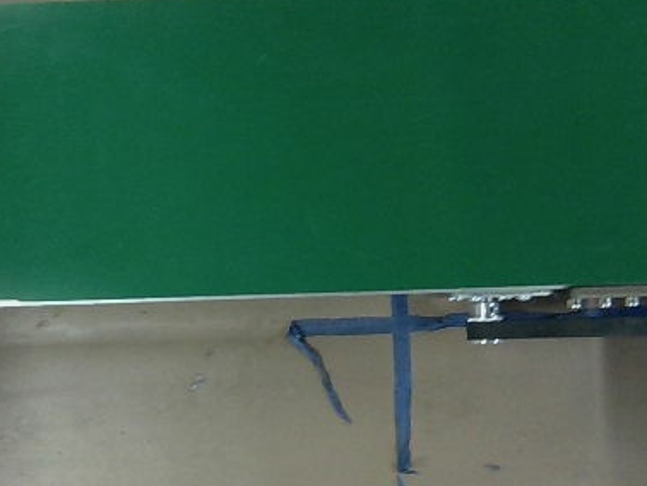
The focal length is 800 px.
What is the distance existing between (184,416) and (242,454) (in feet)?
0.13

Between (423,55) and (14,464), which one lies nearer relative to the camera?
(423,55)

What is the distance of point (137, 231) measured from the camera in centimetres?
38.6

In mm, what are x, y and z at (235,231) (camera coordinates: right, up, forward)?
(-43, 5, 389)

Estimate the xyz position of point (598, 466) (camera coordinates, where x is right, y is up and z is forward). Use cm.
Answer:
(15.7, -12.8, 46.1)

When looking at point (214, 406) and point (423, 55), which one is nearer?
point (423, 55)

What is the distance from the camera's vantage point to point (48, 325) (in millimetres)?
448

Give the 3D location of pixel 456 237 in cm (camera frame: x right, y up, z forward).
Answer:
(6.5, 0.3, 39.6)

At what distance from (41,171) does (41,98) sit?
37mm

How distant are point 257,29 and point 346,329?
17.2 centimetres

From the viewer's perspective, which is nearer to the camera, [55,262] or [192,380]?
[55,262]

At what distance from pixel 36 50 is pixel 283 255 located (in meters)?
0.16

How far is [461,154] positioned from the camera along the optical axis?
0.40m

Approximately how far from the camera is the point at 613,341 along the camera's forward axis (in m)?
0.47

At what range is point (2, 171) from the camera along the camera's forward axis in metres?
0.39

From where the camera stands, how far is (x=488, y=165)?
15.79 inches

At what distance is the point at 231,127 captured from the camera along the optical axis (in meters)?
0.40

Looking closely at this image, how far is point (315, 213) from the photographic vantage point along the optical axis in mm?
393

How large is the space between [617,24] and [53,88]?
281mm

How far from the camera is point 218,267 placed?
38.7cm

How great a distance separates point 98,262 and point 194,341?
0.09 meters
